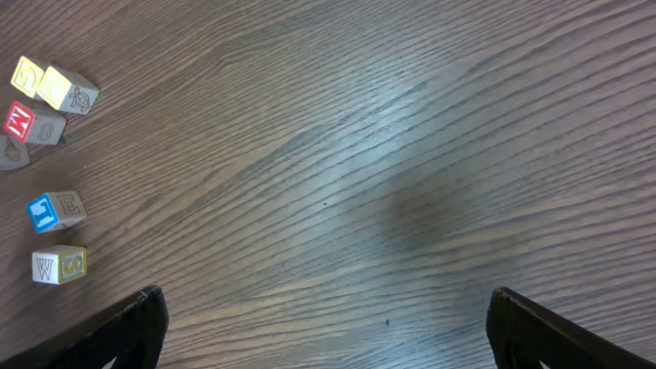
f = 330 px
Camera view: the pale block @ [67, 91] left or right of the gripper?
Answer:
left
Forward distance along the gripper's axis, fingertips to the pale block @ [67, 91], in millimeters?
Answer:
232 mm
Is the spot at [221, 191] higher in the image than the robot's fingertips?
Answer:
yes
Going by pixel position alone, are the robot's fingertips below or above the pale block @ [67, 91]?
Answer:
below
